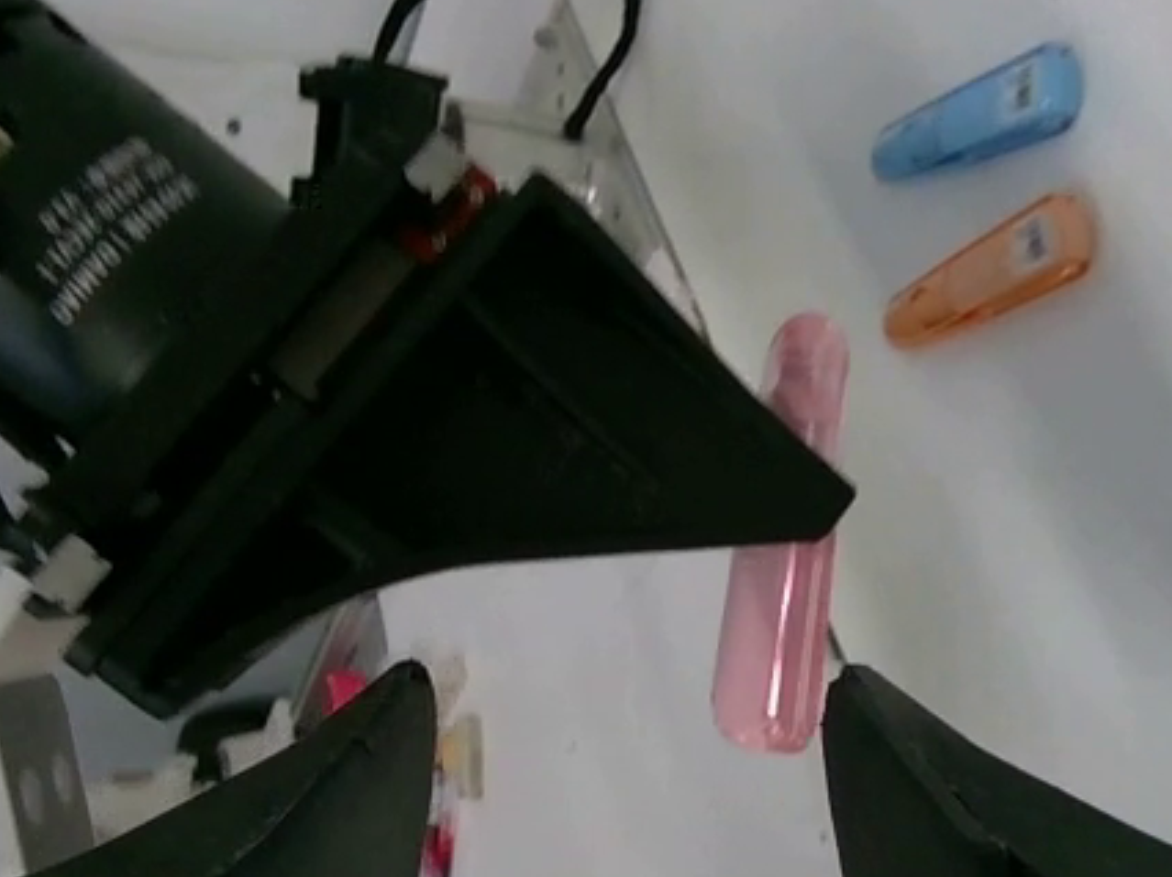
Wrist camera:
Query: How wide does the orange capsule near (1035, 254) measure?
A. 4.4 centimetres
B. 2.5 centimetres
C. 7.7 centimetres
D. 1.4 centimetres
Result: B
Query: Which is closer to the camera if you compare the orange capsule near (1035, 254) and the pink marker near (768, 696)?
A. the pink marker
B. the orange capsule
Result: A
